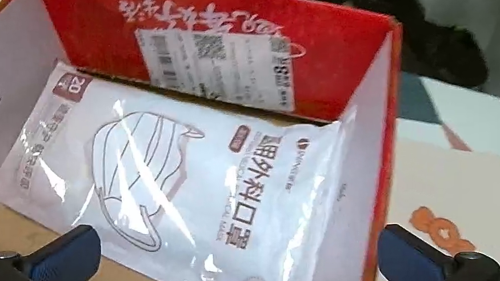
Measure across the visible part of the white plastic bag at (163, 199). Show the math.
True size ≈ 13.5 cm
Opposite edges: (142, 273), (191, 103)
Size in the image = √((191 - 142)² + (273 - 103)²) = 177 px
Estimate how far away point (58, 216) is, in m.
0.30
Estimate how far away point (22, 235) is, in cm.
30.0
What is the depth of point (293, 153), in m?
0.31
